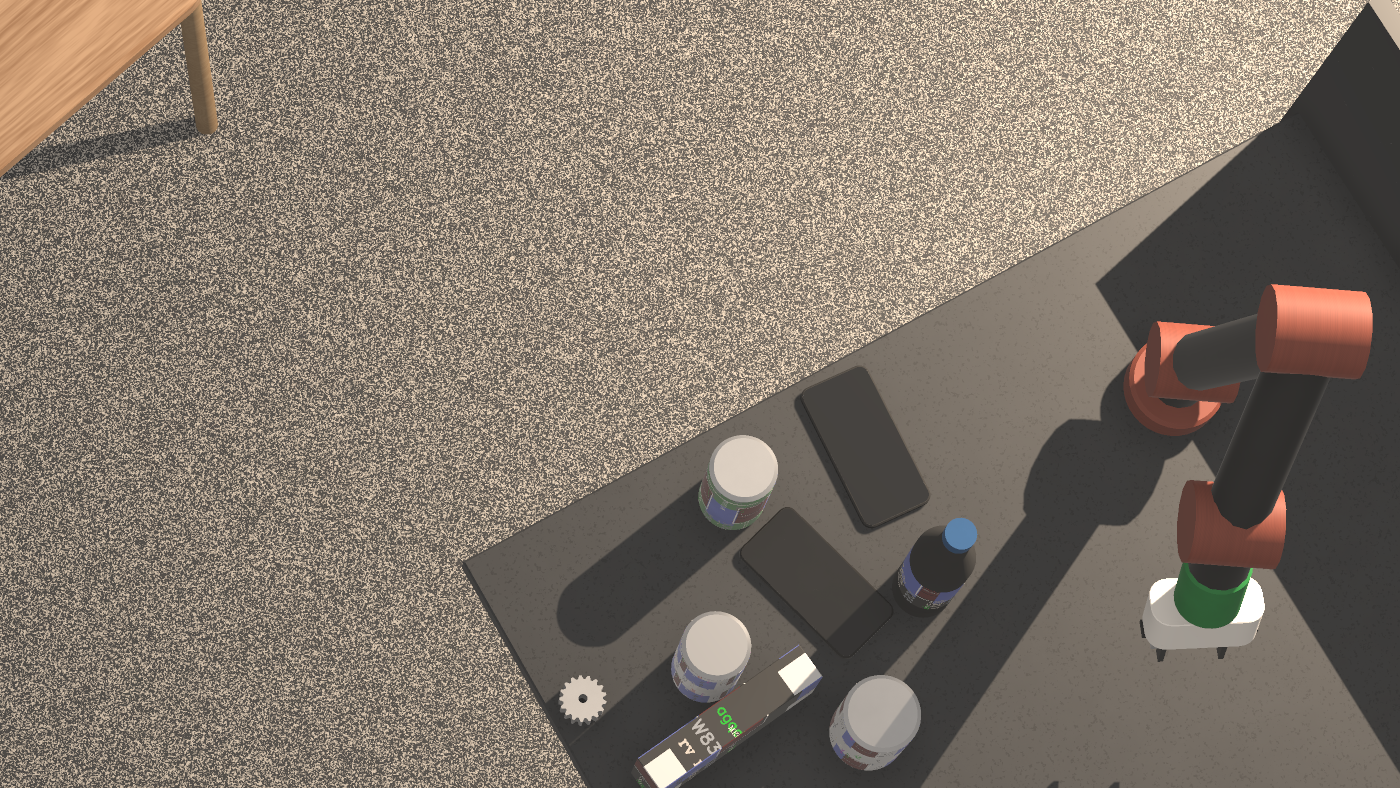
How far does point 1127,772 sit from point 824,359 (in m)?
1.15

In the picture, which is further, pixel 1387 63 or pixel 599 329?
pixel 599 329

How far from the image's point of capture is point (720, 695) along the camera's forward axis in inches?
126.79

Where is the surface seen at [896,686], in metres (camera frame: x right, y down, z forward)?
(0.185, 0.275, 3.157)

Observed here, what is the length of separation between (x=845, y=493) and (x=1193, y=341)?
15.11 inches

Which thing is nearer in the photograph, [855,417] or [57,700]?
[855,417]

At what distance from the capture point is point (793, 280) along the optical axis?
170.82 inches

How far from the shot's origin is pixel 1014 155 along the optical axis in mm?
4414

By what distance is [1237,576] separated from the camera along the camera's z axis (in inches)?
118.57

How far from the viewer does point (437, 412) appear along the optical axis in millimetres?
4248

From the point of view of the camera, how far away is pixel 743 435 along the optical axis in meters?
3.20

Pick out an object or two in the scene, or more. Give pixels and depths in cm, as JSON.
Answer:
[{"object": "gear", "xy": [576, 706], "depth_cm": 321.4}]

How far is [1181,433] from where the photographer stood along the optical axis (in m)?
3.35

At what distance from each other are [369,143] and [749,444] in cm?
129.0

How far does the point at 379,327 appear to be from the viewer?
4.27m

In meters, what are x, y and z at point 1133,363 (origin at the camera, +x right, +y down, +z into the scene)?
(0.432, -0.030, 3.348)

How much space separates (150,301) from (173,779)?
611 mm
